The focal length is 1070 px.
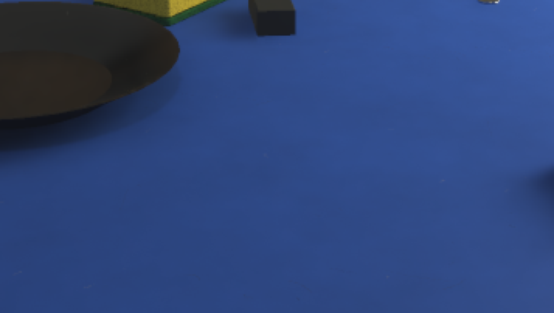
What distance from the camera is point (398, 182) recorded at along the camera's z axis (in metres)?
0.58

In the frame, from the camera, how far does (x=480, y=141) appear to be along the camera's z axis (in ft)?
2.05

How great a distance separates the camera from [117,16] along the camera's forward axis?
0.75 metres

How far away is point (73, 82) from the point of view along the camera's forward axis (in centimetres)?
68.9

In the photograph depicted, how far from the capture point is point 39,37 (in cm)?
74.8

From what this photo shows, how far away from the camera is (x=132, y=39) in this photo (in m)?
0.73

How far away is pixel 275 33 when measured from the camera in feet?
2.56

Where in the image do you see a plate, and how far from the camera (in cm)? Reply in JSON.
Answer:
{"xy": [8, 62], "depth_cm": 71.9}

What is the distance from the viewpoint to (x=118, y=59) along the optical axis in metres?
0.72
